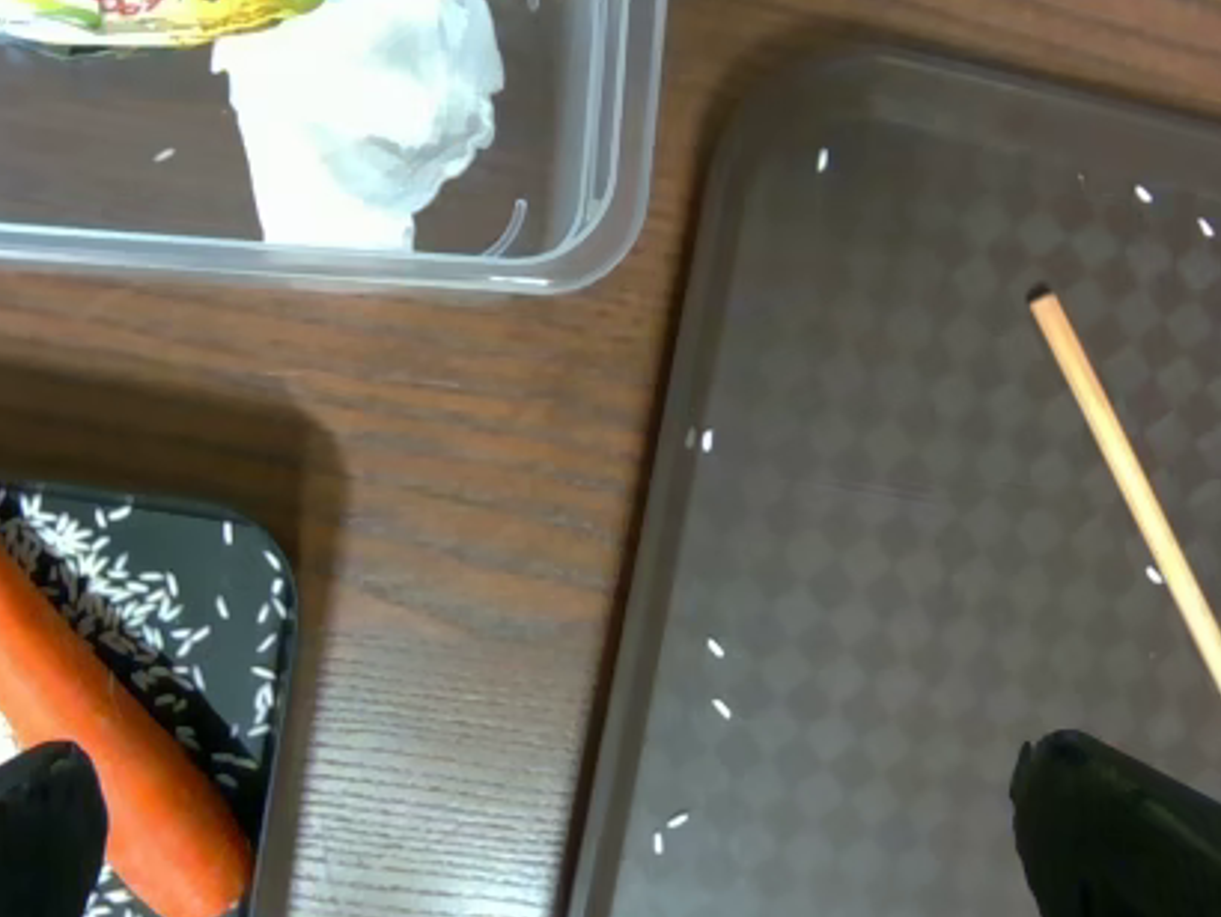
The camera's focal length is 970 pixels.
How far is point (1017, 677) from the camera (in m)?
0.291
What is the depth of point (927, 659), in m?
0.288
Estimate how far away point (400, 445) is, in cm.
27.5
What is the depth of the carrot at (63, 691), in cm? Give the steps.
True span ≈ 2.6 cm
Edges: (15, 730), (99, 663)
Span in the image = sqrt((99 - 15)^2 + (730 - 663)^2) = 107 px
Distance = focal length * true span / span in the image = 970 * 2.6 / 107 = 23.6 cm
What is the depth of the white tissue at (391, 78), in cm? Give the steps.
True span ≈ 7.0 cm
Edges: (230, 78), (501, 78)
Span in the image = 501 - 230 = 271 px
Distance = focal length * true span / span in the image = 970 * 7.0 / 271 = 25.1 cm
